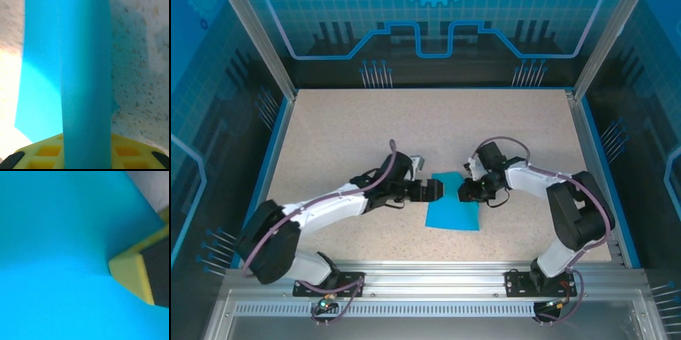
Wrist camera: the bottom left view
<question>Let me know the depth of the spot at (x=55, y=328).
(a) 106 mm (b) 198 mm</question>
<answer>b</answer>
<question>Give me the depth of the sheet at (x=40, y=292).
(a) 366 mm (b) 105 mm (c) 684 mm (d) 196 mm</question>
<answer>d</answer>
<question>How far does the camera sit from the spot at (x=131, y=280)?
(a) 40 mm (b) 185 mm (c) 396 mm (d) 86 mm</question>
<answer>b</answer>
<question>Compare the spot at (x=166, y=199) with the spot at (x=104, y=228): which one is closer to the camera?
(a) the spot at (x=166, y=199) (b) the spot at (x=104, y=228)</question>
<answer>b</answer>
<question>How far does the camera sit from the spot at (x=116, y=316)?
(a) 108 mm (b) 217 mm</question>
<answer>b</answer>
